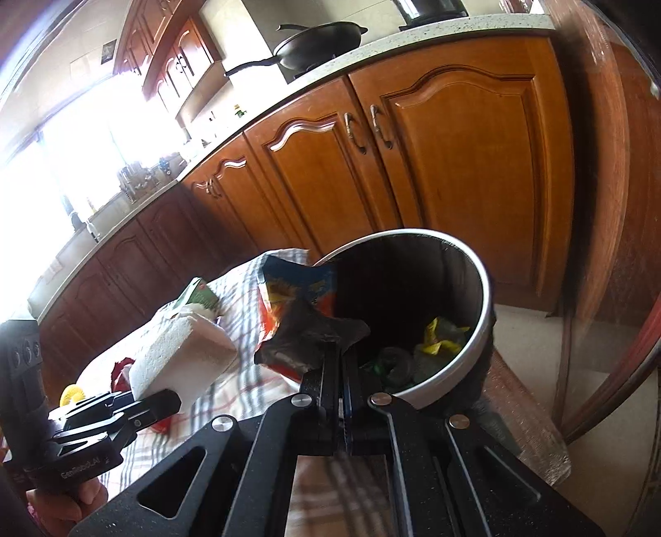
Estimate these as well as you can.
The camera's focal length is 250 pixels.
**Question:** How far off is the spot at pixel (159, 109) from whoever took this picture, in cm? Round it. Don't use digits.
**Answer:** one hundred twenty-eight centimetres

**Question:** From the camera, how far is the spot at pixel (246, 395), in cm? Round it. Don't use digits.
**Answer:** twenty centimetres

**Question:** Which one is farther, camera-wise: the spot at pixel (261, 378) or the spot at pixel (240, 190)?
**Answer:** the spot at pixel (240, 190)

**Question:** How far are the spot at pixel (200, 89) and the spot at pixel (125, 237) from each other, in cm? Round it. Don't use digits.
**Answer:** one hundred one centimetres

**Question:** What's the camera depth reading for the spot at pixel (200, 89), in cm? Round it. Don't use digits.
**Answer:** one hundred five centimetres

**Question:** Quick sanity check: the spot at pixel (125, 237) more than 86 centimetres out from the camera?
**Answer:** yes

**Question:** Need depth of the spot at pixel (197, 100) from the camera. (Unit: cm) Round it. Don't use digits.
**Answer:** one hundred twenty-three centimetres

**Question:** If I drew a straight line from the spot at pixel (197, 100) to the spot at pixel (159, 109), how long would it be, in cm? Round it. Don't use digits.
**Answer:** forty-four centimetres

